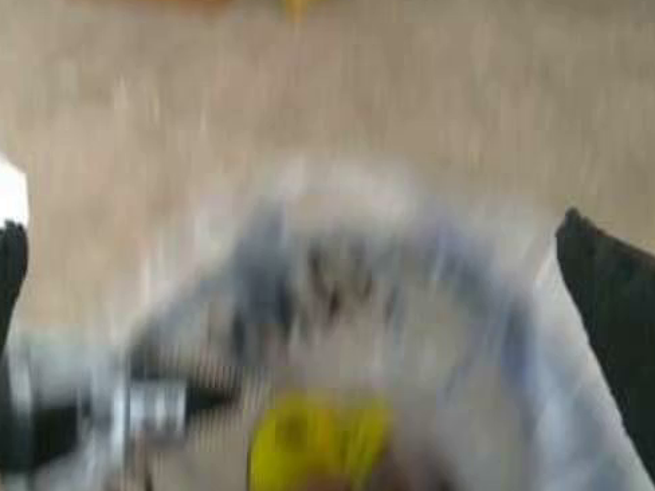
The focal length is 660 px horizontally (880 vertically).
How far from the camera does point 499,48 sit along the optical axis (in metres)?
1.11

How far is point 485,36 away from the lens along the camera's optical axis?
1137 mm

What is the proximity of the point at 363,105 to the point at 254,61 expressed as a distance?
22.7 cm

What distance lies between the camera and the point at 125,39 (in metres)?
1.26

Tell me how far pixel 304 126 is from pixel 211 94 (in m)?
0.18

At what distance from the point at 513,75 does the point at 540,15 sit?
13.7cm

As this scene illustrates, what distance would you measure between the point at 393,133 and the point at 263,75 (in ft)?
0.85

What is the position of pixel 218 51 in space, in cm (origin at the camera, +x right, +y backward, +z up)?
(-20.3, -119.9, 26.8)

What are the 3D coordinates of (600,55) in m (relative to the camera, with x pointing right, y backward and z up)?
(0.415, -1.071, 0.219)

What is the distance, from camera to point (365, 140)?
3.342ft

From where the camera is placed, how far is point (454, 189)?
3.067 ft

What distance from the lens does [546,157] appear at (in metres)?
0.96

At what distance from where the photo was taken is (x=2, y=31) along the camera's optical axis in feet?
4.37

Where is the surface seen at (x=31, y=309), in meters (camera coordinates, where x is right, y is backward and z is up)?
(-0.410, -0.868, -0.066)

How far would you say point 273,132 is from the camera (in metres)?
1.05

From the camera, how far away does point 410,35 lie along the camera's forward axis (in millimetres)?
1168
